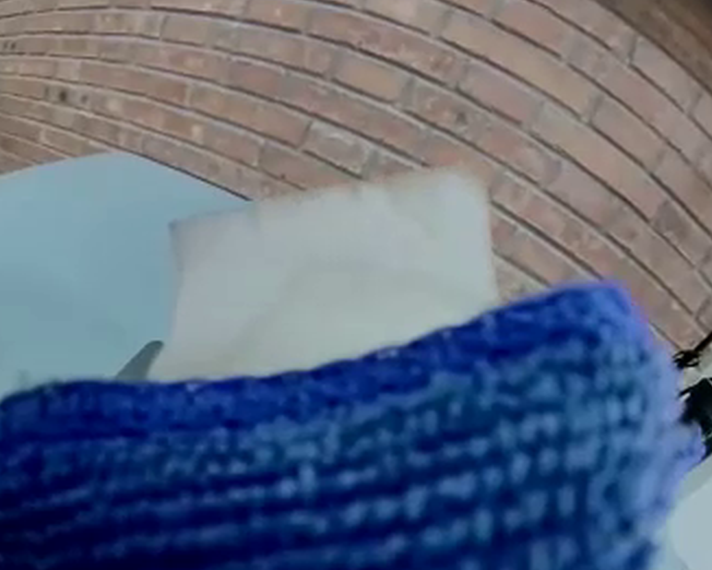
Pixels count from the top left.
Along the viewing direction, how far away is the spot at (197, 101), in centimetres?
57.1 centimetres.

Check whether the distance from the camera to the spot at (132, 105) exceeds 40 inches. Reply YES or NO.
NO.

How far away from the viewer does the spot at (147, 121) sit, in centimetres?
61.1 centimetres.

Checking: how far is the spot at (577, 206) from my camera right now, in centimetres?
45.6 centimetres.

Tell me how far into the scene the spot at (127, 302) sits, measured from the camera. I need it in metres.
0.297 metres.

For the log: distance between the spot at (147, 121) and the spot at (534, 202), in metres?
0.727 metres.

